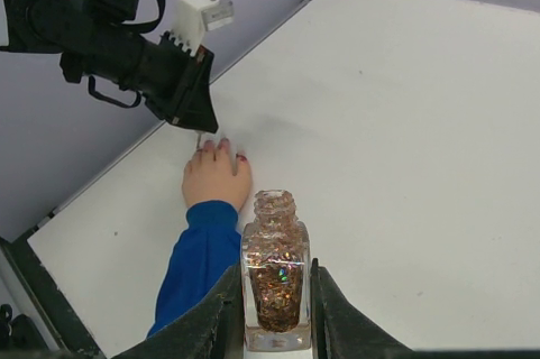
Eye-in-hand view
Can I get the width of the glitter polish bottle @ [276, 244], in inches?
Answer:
around 0.7 in
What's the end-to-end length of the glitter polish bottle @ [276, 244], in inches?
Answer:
around 1.8 in
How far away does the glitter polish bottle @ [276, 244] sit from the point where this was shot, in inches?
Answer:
around 4.9 in
